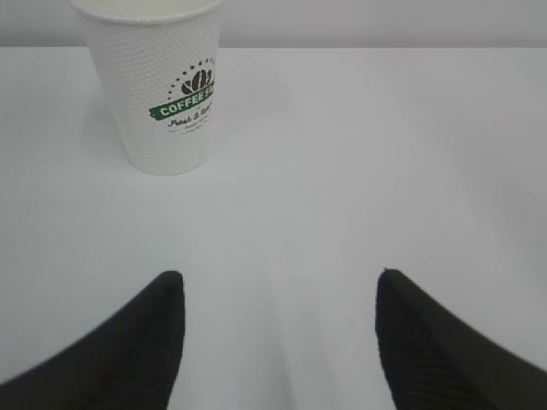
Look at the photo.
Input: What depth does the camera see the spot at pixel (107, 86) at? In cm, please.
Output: 24.5 centimeters
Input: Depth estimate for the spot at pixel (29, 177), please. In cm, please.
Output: 28.4 centimeters
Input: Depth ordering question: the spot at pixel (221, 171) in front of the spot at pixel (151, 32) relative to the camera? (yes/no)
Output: No
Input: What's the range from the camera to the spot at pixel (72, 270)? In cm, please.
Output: 23.4 centimeters
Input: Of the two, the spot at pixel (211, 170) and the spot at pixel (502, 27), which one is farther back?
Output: The spot at pixel (502, 27)
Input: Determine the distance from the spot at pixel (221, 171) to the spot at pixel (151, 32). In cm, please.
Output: 11.6 centimeters
